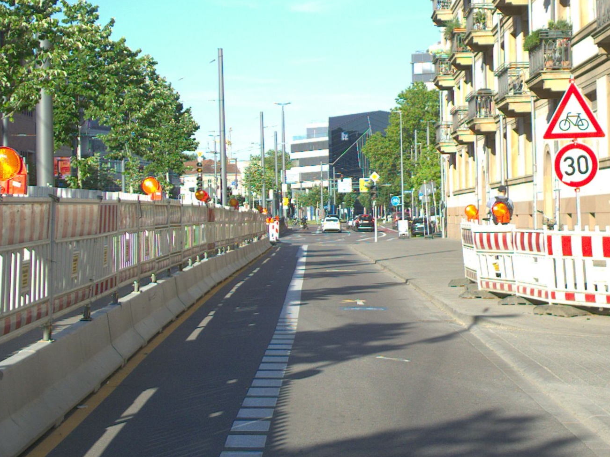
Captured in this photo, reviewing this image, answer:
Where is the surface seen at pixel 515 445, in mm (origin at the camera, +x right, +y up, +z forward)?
(1368, -1409, 10441)

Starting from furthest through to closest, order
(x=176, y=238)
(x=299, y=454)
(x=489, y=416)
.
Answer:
(x=176, y=238)
(x=489, y=416)
(x=299, y=454)

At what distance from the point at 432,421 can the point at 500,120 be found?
47.4 m

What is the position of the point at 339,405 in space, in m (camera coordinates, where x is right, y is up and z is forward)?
(0.27, -1.37, 12.52)

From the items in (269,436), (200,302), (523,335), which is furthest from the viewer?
(200,302)

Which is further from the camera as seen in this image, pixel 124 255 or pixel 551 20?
pixel 551 20

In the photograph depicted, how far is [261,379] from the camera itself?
1434 cm

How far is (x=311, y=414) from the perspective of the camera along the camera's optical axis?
39.5 feet

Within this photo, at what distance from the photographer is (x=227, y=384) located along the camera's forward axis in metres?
14.0

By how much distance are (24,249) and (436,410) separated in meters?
3.70

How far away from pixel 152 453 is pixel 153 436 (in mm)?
690

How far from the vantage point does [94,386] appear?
12.6 metres

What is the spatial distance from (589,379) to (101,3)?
22.8 meters

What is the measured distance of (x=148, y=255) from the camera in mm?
17915

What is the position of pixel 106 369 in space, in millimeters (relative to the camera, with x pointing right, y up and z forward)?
(-1647, -1167, 13386)

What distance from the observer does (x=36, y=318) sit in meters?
10.7

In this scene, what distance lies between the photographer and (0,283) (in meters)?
9.43

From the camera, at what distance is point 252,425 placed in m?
11.4

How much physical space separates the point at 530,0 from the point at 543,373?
34.2 metres

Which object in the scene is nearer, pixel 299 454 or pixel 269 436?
pixel 299 454

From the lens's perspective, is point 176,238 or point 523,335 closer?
point 523,335

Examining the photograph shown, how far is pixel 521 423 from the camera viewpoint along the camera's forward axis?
37.8 ft

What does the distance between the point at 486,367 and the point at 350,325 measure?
540cm
